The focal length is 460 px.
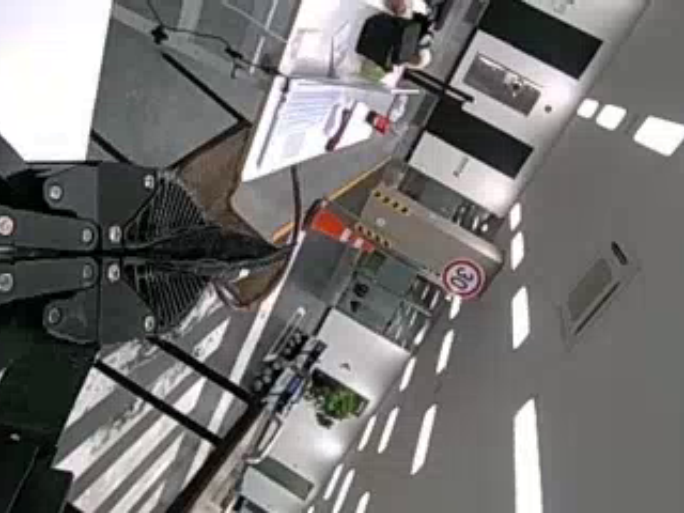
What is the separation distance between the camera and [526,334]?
5.093 m

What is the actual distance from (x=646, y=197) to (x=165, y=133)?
13.419 ft

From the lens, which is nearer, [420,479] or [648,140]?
[648,140]

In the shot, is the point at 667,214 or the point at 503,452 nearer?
the point at 667,214

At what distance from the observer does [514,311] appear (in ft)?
19.454

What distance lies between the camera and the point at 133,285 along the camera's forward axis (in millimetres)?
175

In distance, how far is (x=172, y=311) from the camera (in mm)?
192

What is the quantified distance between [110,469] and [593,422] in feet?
11.665

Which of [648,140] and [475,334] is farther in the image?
[475,334]

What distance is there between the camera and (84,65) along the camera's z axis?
46.8 centimetres

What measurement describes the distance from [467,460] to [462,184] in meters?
5.570

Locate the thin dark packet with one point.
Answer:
(255,257)

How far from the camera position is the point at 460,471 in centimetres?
471.4

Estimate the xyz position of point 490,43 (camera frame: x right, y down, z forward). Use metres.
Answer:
(2.619, -3.751, 8.035)

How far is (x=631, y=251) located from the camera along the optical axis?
380.2 cm

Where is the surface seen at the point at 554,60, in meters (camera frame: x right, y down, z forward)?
(3.714, -3.419, 7.930)

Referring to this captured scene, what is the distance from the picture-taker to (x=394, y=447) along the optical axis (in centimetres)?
727.6

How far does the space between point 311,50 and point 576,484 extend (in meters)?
3.034
